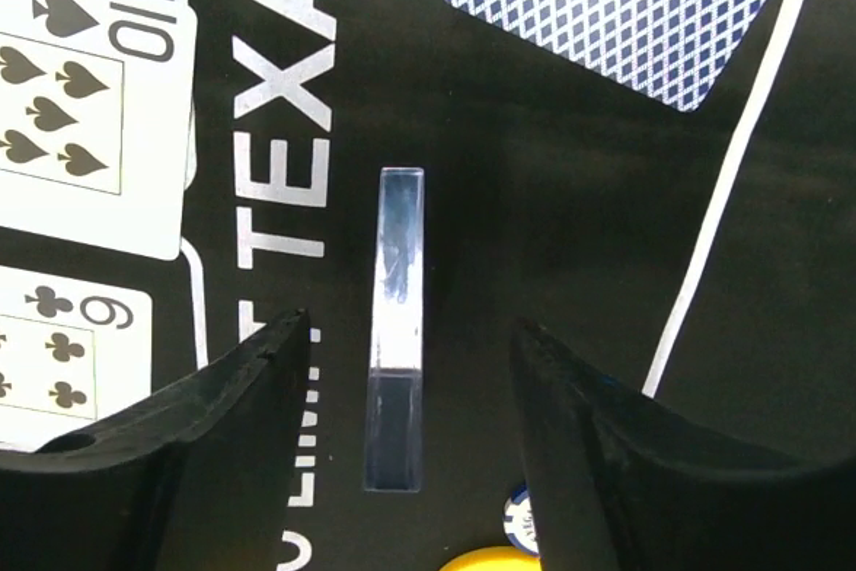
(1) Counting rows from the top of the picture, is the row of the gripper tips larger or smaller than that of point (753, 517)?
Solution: The row number is smaller for the gripper tips.
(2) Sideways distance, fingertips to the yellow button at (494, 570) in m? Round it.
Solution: About 0.03 m right.
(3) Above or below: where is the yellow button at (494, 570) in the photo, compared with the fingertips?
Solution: The yellow button at (494, 570) appears below the fingertips in the photo.
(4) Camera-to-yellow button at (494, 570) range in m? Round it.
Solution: Roughly 0.21 m from the viewpoint.
